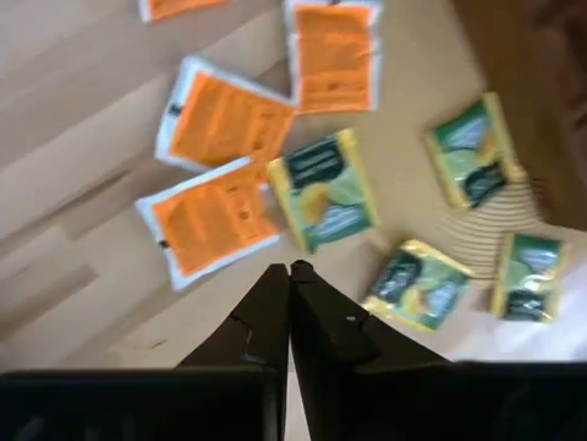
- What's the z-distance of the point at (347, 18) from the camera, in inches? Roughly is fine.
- Approximately 11in
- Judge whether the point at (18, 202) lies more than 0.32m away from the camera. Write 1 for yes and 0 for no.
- 0
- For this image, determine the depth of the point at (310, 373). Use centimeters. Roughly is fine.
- Approximately 8cm
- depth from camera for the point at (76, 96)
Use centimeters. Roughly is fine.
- Approximately 23cm
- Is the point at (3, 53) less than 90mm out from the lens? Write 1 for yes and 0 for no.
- 0
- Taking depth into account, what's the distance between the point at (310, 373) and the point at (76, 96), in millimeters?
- Approximately 222mm
